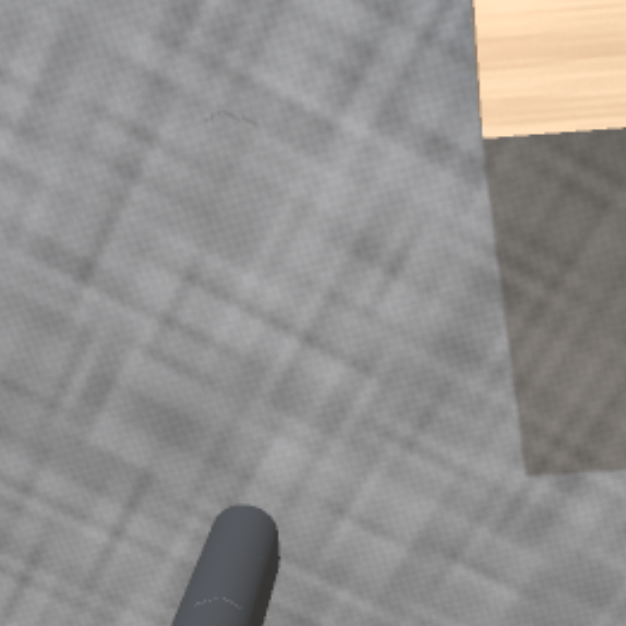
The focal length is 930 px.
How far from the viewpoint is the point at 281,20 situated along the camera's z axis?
16.5 cm

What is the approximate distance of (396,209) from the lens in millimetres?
173

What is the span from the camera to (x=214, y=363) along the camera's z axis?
188mm

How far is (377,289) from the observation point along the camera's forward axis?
0.178m

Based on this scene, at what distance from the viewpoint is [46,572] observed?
210 millimetres

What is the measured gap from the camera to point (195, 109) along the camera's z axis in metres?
0.172

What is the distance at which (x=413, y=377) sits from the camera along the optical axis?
0.602ft

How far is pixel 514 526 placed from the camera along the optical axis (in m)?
0.191

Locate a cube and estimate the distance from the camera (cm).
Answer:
(591,5), 12.6 cm
